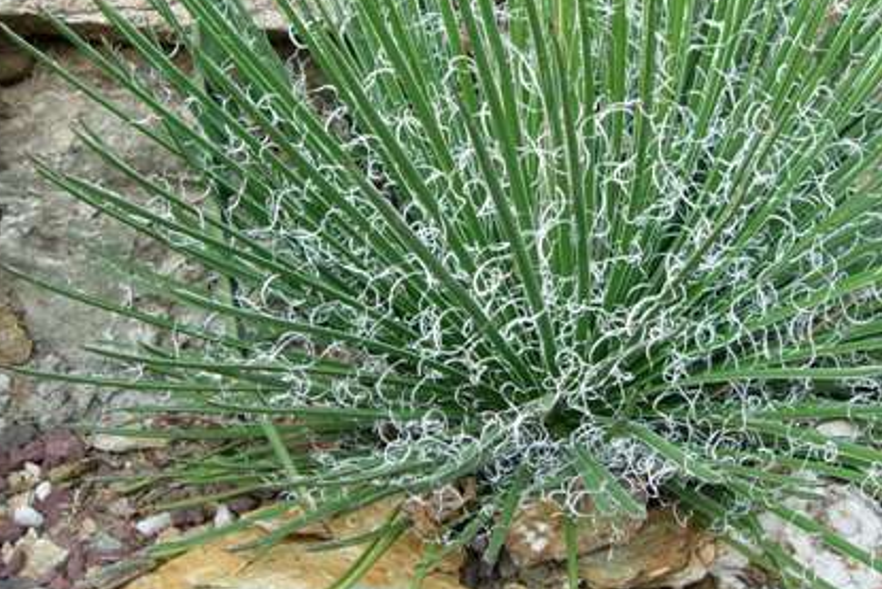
What's the distance to the gray rock @ (66, 226) from the camera position? Roughly is fine. -> 49 inches.
How far does the gray rock @ (66, 226) sit from the surface at (604, 237)? Roughly is fine. -> 14 inches.
distance from the surface at (555, 198) to the surface at (7, 490)? Roughly is fine. -> 13 inches.
Can you tell how far the surface at (555, 198) is from the camera? Roughly is fine. -> 42 inches.
What's the distance from my viewpoint to the surface at (7, 490)? Roughly is fine. -> 45 inches.
Depth estimate for the surface at (604, 237), please. Roughly is fine. -> 42 inches.
